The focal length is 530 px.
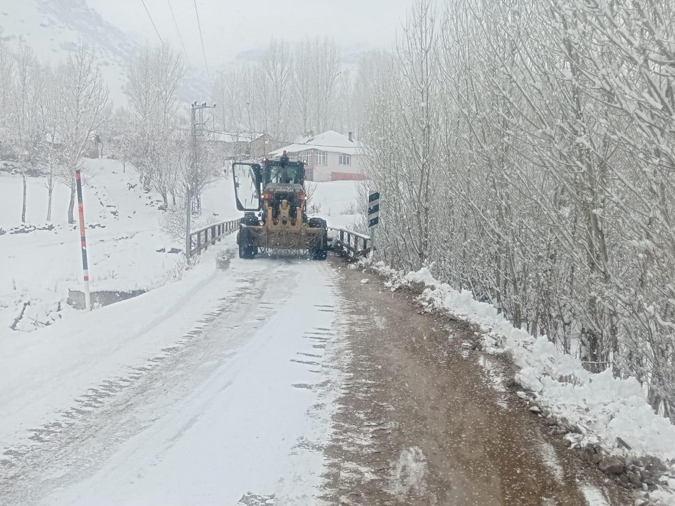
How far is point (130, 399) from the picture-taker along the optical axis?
4947 millimetres

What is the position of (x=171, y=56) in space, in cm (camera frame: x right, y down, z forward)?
(-1888, -2238, 6023)

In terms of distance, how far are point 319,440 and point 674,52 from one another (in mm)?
3578

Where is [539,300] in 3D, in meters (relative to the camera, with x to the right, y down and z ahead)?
(3.11, 0.73, 8.06)

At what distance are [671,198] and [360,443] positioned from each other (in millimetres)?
3305

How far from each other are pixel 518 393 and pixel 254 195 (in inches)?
599

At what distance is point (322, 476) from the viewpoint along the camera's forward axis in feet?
11.6

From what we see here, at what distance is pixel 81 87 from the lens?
4127 cm

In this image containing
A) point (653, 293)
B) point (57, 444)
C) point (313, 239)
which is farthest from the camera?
point (313, 239)

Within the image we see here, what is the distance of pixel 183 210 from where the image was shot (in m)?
35.0

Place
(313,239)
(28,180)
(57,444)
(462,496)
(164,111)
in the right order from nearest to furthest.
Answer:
(462,496), (57,444), (313,239), (28,180), (164,111)

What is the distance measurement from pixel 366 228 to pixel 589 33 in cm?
1829

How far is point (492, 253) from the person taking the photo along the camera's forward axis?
31.0 ft

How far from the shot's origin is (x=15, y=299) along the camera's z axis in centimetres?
1851

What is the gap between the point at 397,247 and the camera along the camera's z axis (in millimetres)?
15553

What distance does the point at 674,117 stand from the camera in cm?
329

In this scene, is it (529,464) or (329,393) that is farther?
(329,393)

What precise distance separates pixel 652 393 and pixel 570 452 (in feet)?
7.95

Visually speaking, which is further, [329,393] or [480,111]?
[480,111]

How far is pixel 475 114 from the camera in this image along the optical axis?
24.4 ft

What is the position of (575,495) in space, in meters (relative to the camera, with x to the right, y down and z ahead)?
(1.52, 1.55, 3.34)

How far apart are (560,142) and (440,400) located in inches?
125

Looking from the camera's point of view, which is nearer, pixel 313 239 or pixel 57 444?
pixel 57 444
